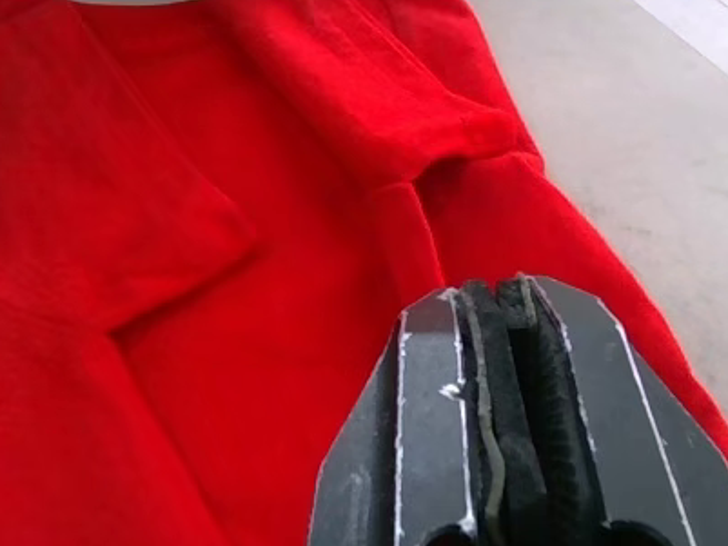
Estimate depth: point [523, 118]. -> about 0.230 m
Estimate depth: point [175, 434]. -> about 0.158 m
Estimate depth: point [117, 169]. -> about 0.199 m
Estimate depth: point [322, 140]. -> about 0.212 m
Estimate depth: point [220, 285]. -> about 0.182 m
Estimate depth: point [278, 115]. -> about 0.223 m
